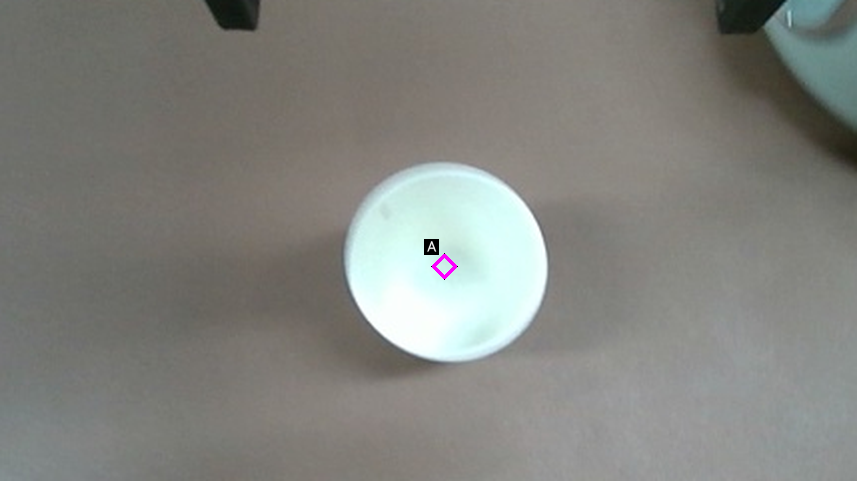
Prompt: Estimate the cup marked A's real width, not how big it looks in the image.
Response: 3.1 inches

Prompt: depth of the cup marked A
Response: 11.8 inches

